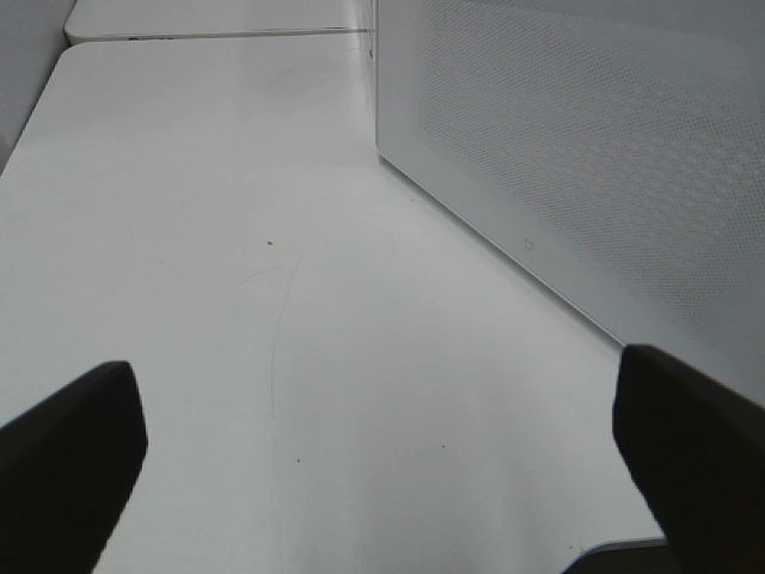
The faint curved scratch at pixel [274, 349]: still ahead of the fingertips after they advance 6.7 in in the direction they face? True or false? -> true
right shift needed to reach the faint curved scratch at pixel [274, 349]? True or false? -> false
